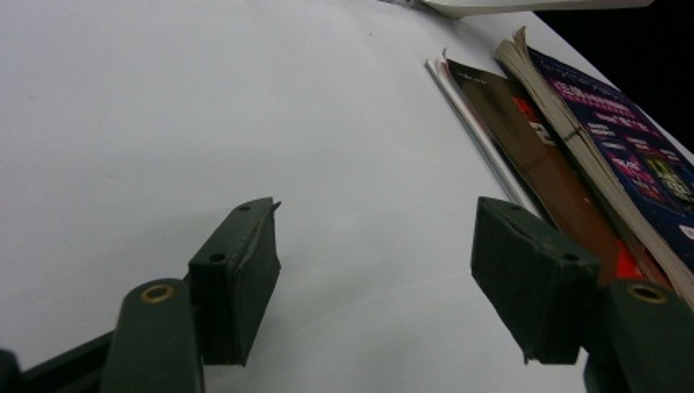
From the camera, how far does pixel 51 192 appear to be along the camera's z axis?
0.330 feet

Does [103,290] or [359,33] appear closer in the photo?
[103,290]

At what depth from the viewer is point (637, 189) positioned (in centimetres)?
22.0

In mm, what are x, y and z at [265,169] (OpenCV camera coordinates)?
(-32, -10, 138)

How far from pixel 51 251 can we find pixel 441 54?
25.6 centimetres

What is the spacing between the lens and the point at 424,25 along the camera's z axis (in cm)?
28.0

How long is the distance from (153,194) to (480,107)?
0.20 metres

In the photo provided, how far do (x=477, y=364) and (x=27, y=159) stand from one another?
159 mm

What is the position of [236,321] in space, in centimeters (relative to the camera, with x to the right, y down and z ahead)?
(-2.0, 2.3, 6.5)

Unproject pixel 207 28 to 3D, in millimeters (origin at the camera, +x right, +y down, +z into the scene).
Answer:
(-66, -79, 167)

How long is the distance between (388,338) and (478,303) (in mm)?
47

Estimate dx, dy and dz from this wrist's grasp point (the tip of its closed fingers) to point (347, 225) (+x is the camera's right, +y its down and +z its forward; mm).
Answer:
(-9, 4, 26)

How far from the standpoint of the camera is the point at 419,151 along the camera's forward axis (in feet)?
0.61

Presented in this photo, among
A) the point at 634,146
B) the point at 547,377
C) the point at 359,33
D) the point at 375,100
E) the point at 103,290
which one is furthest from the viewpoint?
the point at 634,146

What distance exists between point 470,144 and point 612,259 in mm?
100

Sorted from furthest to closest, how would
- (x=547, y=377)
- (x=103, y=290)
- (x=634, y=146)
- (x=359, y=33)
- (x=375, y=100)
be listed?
(x=634, y=146)
(x=359, y=33)
(x=375, y=100)
(x=547, y=377)
(x=103, y=290)

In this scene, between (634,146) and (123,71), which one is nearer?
(123,71)

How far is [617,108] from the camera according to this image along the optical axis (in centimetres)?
31.2

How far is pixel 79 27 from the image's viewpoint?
13.6 centimetres

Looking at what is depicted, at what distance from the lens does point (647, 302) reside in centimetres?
6.0

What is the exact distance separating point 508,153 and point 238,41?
162mm

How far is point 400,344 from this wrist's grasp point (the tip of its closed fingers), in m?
0.04

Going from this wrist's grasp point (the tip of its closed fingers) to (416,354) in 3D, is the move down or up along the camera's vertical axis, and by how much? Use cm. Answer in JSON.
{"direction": "down", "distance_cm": 4.6}

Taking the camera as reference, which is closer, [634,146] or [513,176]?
[513,176]

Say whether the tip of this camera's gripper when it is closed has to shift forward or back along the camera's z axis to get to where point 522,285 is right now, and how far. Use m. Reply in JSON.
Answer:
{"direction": "back", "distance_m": 0.037}

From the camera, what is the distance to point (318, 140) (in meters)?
0.16

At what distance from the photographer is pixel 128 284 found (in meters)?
0.10
